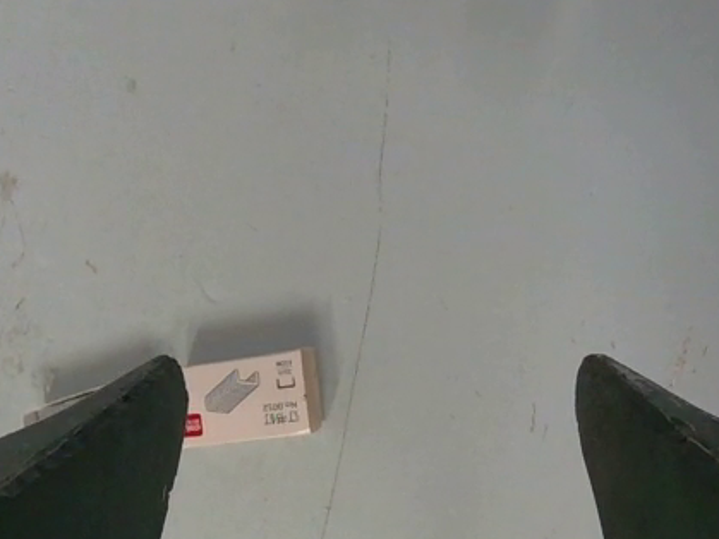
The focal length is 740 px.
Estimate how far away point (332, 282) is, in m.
0.285
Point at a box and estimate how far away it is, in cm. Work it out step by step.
Pixel: (254, 402)
Edge pixels: (245, 359), (254, 439)
Size in the image = sqrt((254 - 245)**2 + (439 - 359)**2) = 81 px
True size ~ 2.9 cm
Distance = focal length * true size / size in the image = 740 * 2.9 / 81 = 26.5 cm
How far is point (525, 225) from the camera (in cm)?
27.1
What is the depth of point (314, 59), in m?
0.294
